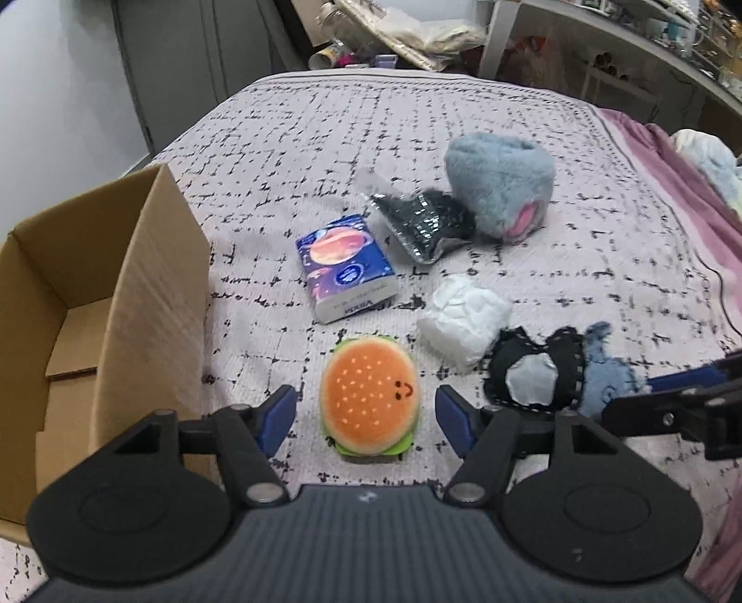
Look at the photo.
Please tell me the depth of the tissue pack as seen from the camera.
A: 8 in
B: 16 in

A

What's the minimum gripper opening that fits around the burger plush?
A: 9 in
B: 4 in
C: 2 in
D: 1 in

C

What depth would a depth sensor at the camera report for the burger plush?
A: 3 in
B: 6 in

B

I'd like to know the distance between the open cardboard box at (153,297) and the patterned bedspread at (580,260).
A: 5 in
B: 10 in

B

